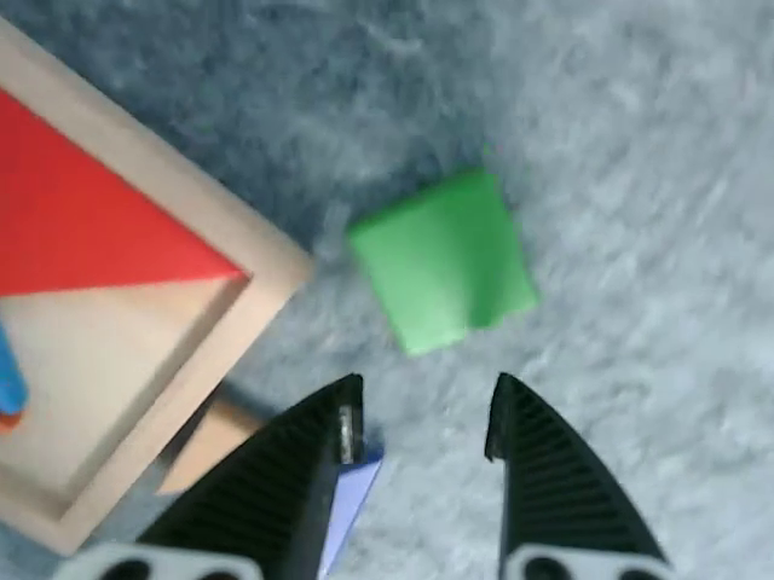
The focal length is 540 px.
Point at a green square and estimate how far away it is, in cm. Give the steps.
Pixel: (442, 260)
Endpoints: (376, 293), (516, 232)
Size in the image = √((516 − 376)² + (293 − 232)²) = 153 px
True size ≈ 3.5 cm
Distance = focal length × true size / size in the image = 540 × 3.5 / 153 = 12.4 cm
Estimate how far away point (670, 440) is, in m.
0.15
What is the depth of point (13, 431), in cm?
15.5
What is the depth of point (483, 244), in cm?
12.4
